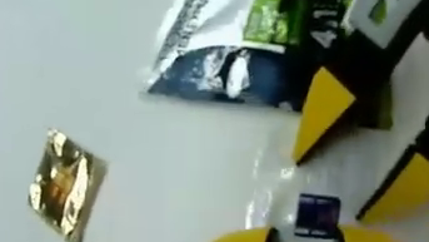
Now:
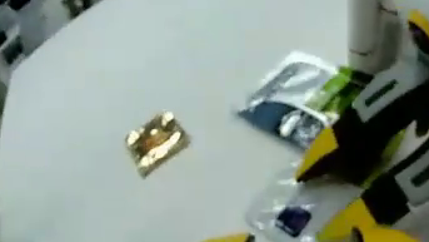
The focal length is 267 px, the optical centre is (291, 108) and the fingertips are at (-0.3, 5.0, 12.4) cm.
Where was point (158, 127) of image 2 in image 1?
[55, 161]
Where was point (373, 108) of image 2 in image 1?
[389, 24]
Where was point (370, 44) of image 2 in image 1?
out of view
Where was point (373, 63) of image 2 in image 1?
out of view
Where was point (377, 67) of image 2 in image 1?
out of view
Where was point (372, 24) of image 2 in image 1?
out of view
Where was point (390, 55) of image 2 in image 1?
out of view
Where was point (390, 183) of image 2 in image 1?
out of view
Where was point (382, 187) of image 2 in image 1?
out of view
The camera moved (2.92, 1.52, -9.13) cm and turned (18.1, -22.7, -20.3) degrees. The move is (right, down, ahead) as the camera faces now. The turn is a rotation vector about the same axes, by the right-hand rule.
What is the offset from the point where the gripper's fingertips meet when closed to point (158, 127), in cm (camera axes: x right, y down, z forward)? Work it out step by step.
Same point in image 1: (55, 161)
Lens distortion: too large to triangulate
Estimated depth ≈ 26.5 cm
Right of the camera ≈ -14.5 cm
Down from the camera ≈ 2.0 cm
From the fingertips = (right, down, depth) - fingertips = (-14.5, 2.0, 26.5) - (-0.3, 5.0, 12.4) = (-14.2, -3.0, 14.1) cm
Between the fingers? no
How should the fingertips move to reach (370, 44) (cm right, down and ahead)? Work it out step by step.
Same point in image 1: out of view, so can't triangulate
Estimated depth ≈ 24.8 cm
Right of the camera ≈ 7.7 cm
Down from the camera ≈ -6.3 cm
From the fingertips = (right, down, depth) - fingertips = (7.7, -6.3, 24.8) - (-0.3, 5.0, 12.4) = (8.0, -11.3, 12.4) cm
Between the fingers? no
